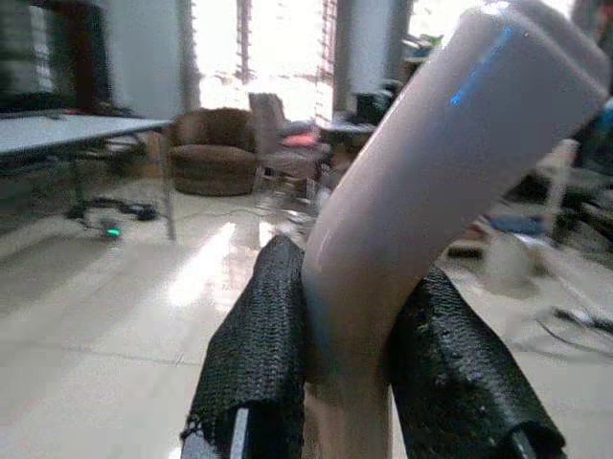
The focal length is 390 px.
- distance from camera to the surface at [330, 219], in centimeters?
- 7.4 cm
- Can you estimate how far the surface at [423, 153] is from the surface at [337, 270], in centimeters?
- 2.5 cm
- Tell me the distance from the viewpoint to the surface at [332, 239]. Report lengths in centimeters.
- 7.1 cm
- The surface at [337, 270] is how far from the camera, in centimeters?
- 7.0 cm
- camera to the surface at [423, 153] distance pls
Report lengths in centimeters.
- 6.3 cm
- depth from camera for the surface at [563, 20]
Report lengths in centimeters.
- 6.5 cm
